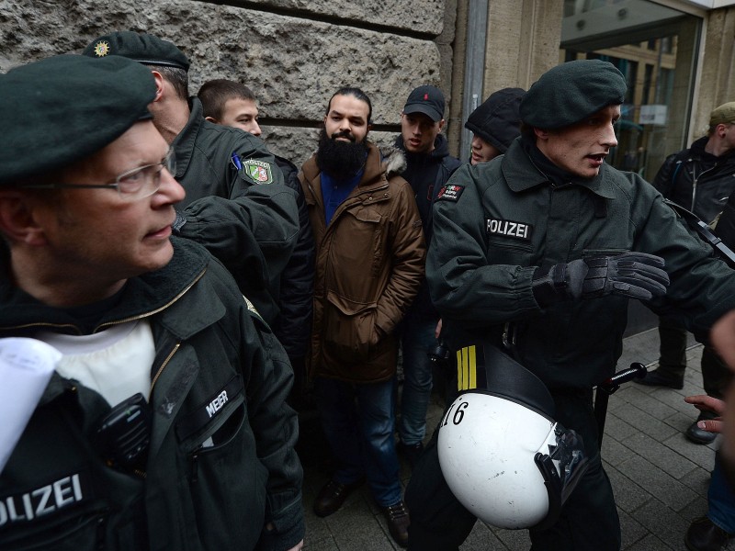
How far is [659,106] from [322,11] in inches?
182

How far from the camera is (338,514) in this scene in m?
2.75

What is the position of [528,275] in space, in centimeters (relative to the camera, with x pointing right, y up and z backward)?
(54, 0, -166)

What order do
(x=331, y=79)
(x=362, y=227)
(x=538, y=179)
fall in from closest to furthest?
1. (x=538, y=179)
2. (x=362, y=227)
3. (x=331, y=79)

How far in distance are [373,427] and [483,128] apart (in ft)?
5.60

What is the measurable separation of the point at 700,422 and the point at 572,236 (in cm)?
70

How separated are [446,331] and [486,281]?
16.1 inches

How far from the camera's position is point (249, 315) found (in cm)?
127

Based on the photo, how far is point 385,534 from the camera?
103 inches

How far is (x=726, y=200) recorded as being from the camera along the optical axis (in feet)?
11.3

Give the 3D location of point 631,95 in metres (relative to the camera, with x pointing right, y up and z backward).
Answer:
(2.96, 2.01, -5.59)

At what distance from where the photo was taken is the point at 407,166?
9.59ft

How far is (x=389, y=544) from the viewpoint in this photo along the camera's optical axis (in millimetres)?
2549

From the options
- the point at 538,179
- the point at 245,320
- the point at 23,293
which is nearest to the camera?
the point at 23,293

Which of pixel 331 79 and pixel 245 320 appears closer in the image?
pixel 245 320

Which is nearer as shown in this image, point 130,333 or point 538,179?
point 130,333

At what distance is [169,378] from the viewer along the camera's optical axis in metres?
0.99

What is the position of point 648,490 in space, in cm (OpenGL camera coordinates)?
(164, -126, -291)

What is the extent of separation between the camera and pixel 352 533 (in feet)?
8.59

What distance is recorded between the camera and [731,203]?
128 inches

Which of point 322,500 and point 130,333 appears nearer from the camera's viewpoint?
point 130,333

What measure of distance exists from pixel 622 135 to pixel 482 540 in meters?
4.79

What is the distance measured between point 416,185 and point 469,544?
6.32ft
